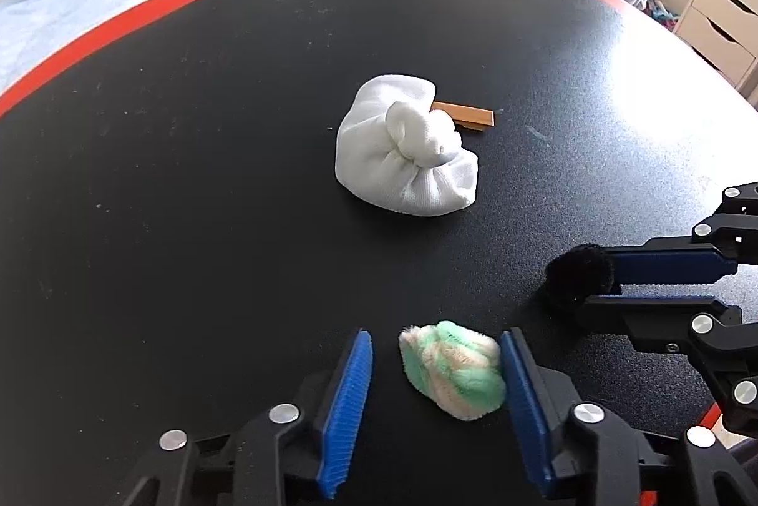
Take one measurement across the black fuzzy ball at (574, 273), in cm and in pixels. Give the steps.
Physical span ≈ 1.8 cm
Edge pixels: (563, 253), (588, 297)
Apparent span = √((588 − 563)² + (297 − 253)²) = 51 px
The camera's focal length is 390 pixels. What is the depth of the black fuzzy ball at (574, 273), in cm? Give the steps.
Depth = focal length × physical span / apparent span = 390 × 1.8 / 51 = 13.8 cm
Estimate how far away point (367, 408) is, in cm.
11.7
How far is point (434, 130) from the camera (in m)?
0.124
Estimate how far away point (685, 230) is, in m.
0.177
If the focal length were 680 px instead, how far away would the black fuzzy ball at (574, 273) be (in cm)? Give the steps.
Depth = focal length × physical span / apparent span = 680 × 1.8 / 51 = 24.0 cm
